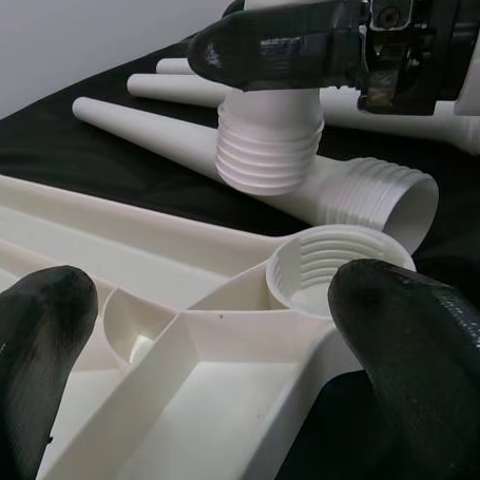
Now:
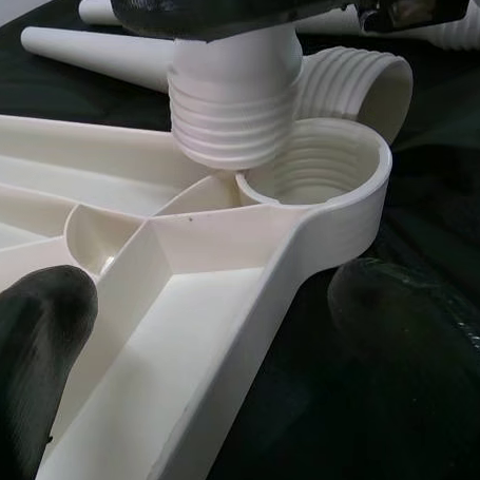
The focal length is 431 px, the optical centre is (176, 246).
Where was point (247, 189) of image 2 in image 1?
[276, 293]
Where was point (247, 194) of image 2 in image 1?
[276, 298]
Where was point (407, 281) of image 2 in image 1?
on the gripper
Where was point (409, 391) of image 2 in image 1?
on the gripper
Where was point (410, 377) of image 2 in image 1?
on the gripper
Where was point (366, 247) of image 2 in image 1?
hidden
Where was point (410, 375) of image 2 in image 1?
on the gripper
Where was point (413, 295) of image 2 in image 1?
on the gripper
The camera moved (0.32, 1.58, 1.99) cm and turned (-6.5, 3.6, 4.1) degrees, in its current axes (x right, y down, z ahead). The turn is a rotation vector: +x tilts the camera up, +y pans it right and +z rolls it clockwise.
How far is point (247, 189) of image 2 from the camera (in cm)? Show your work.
Same point in image 1: (276, 293)
Lens distortion: small
With the camera's turn undone = (276, 293) rotated by (6.5, -3.6, -4.1) degrees = (249, 237)
Parallax in y = 237 - 189 = 48 px
Pixels from centre = 237 - 246 = -9 px
Depth = (focal length * move down - pixels from centre * move ahead) / parallax = (431 * 1.58 - (-9) * 1.99) / 48 = (680.98 - (-17.91)) / 48 = 698.89 / 48 = 14.6 cm
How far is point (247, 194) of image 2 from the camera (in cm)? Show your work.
Same point in image 1: (276, 298)
Lens distortion: small
With the camera's turn undone = (276, 298) rotated by (6.5, -3.6, -4.1) degrees = (249, 242)
Parallax in y = 242 - 194 = 48 px
Pixels from centre = 242 - 246 = -4 px
Depth = (focal length * move down - pixels from centre * move ahead) / parallax = (431 * 1.58 - (-4) * 1.99) / 48 = (680.98 - (-7.96)) / 48 = 688.94 / 48 = 14.4 cm
